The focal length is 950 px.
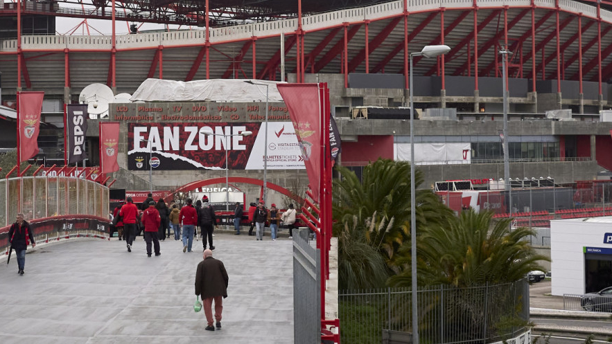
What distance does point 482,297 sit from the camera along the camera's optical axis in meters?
19.0

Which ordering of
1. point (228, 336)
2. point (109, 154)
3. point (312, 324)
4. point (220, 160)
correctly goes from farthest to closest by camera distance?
point (220, 160) → point (109, 154) → point (228, 336) → point (312, 324)

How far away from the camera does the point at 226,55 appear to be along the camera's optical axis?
7021cm

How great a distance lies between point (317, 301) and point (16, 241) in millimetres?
10674

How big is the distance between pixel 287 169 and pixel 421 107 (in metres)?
26.1

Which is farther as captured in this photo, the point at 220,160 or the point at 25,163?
the point at 220,160

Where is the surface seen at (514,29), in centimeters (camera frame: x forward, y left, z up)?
(7828, -1661, 1154)

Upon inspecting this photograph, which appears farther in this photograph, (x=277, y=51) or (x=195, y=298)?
(x=277, y=51)

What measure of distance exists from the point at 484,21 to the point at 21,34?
3554cm

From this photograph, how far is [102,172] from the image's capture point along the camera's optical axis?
38.7 m

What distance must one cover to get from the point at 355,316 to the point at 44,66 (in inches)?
2183

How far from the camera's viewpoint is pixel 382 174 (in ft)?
71.6

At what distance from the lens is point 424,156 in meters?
62.1

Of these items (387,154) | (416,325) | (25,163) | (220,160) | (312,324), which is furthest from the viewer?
(387,154)

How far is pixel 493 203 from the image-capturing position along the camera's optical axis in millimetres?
49837

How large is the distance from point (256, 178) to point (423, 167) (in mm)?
13844

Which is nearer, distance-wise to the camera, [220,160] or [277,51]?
[220,160]

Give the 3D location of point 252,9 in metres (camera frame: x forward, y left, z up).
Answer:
(79.23, 4.46, 13.72)

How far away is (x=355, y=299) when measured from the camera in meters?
18.5

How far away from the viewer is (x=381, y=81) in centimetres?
7188

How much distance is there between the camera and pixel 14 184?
23.8 metres

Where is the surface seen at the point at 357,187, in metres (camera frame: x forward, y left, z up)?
(21.70, -1.14, -0.35)

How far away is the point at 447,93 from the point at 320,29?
12.8 metres
